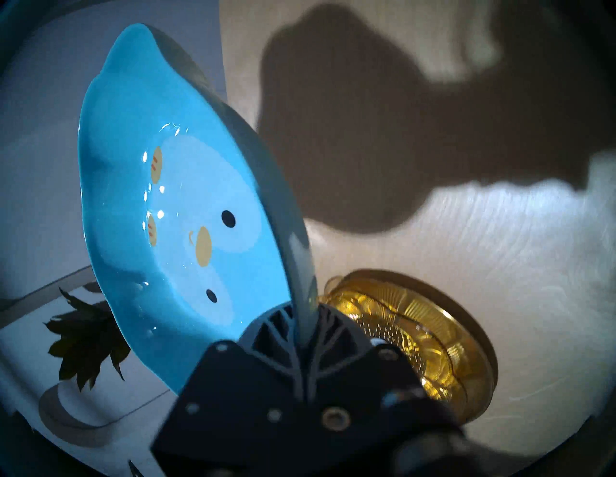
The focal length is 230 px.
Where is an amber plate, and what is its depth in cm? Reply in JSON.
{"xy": [410, 333], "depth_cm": 23.8}
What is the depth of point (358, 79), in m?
0.19
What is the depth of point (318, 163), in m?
0.26
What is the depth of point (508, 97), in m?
0.12
